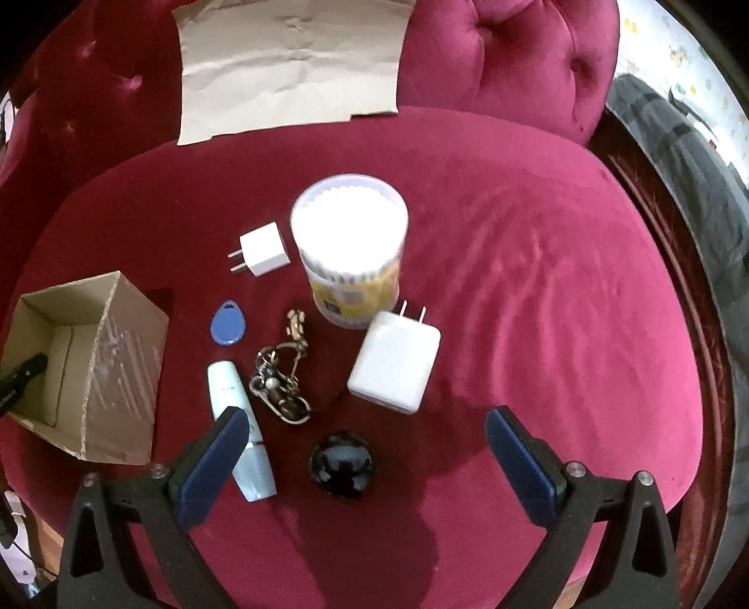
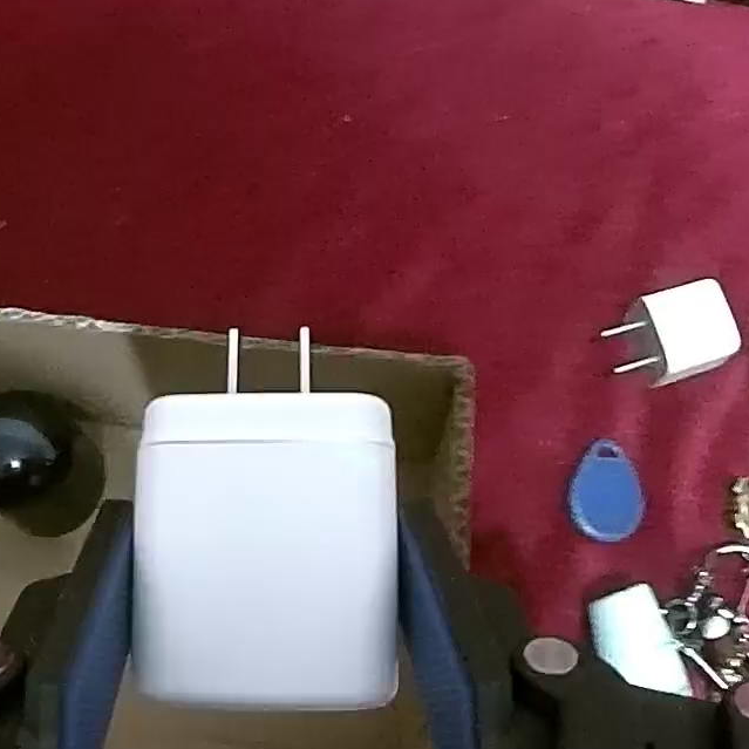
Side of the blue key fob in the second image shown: right.
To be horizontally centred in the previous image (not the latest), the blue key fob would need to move right.
